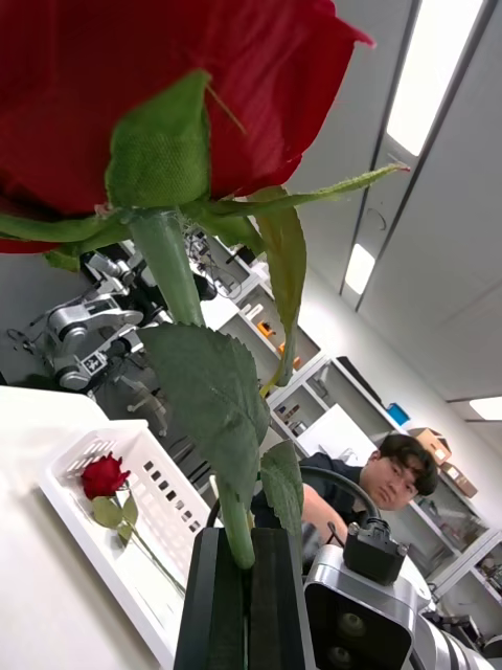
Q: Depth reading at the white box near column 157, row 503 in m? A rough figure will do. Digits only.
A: 0.8
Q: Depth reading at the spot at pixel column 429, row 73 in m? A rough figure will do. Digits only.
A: 2.1
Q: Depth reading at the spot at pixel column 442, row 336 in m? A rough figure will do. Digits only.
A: 4.5
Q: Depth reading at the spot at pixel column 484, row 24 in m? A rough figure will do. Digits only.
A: 1.8
